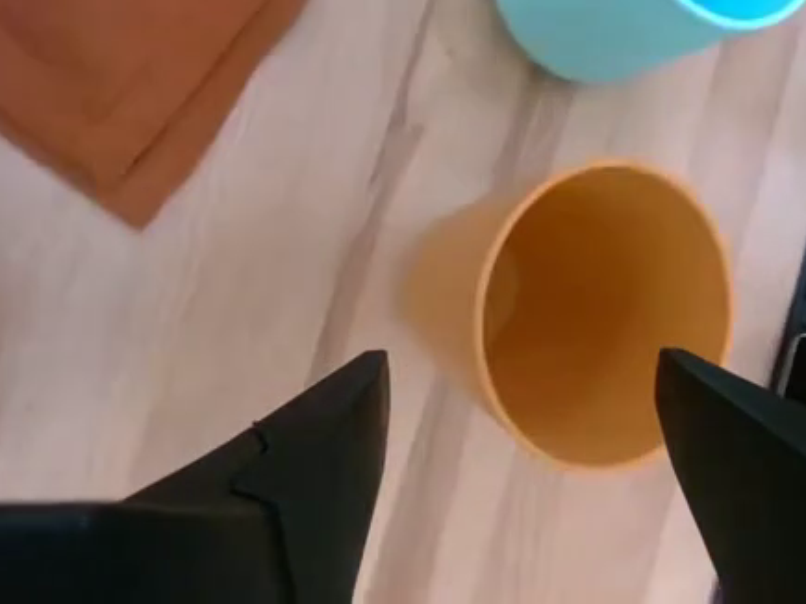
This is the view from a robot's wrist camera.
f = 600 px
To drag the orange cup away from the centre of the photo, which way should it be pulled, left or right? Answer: right
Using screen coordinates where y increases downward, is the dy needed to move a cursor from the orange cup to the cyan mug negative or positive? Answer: negative
